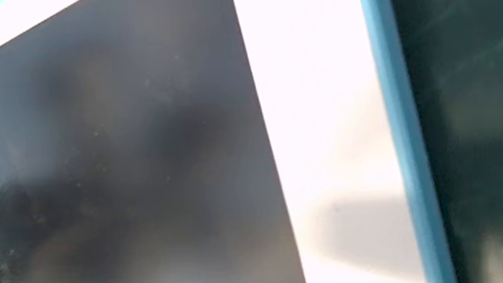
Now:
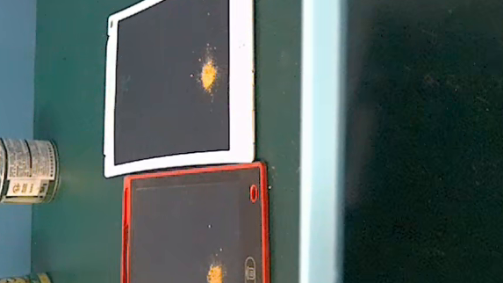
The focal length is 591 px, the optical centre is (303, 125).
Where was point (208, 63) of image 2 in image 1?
out of view
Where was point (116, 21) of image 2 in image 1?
out of view
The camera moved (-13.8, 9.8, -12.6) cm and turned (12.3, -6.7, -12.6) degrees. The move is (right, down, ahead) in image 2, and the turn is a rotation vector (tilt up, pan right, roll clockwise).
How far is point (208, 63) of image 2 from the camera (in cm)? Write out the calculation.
In image 1: out of view, so can't triangulate
Depth by eye: about 48.0 cm
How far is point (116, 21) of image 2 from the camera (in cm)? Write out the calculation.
In image 1: out of view, so can't triangulate
Depth by eye: about 61.8 cm
